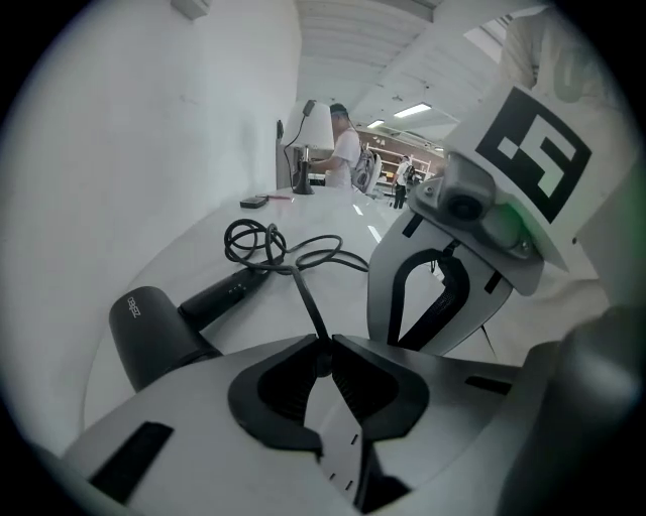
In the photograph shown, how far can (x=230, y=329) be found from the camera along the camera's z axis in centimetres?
14.7

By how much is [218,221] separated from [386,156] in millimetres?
5003

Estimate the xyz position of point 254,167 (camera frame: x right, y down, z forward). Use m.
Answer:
(-0.347, -0.483, 0.675)

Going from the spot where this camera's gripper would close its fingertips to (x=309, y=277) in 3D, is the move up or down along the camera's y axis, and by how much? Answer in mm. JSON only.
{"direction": "up", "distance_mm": 28}

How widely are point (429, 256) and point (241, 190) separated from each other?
71.7cm

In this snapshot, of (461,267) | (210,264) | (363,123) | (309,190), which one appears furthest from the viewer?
(363,123)

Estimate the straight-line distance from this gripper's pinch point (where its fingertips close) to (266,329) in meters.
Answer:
0.086

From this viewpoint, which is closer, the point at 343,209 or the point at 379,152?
the point at 343,209

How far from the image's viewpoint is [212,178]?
37.0cm

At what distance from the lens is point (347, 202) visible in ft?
1.930

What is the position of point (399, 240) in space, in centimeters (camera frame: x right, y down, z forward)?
(5.2, -1.4, 9.5)

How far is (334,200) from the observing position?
1.933ft

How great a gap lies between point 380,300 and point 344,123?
5.037 feet

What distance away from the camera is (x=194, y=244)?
0.860ft

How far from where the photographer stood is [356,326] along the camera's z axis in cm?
16.9

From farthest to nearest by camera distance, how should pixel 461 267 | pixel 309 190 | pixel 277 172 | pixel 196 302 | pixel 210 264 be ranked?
pixel 277 172, pixel 309 190, pixel 210 264, pixel 196 302, pixel 461 267

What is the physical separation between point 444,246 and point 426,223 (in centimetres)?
1.9

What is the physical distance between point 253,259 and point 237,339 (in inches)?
5.56

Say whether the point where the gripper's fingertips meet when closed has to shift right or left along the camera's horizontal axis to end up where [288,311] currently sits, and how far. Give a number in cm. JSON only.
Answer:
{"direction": "left", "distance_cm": 4.9}

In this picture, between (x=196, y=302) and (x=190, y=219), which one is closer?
(x=196, y=302)

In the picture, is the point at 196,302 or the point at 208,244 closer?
the point at 196,302

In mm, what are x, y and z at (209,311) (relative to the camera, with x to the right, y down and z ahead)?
(-115, 52, 130)

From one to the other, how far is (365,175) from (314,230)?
1.267 m

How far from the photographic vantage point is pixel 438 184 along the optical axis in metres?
0.072

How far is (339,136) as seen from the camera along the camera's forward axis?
3.509 feet

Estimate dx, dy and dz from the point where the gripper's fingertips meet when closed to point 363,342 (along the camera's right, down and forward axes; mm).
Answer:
(19, -2, -22)

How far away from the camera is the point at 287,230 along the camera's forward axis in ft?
1.114
